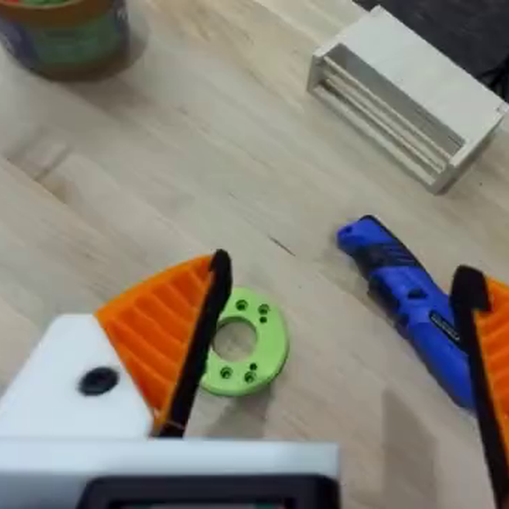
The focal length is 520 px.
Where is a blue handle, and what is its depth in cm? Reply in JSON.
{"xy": [403, 289], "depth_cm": 44.6}
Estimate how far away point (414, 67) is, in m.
0.534
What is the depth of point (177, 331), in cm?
16.9
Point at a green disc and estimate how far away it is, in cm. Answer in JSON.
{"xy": [233, 376], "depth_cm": 41.1}
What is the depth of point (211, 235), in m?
0.477
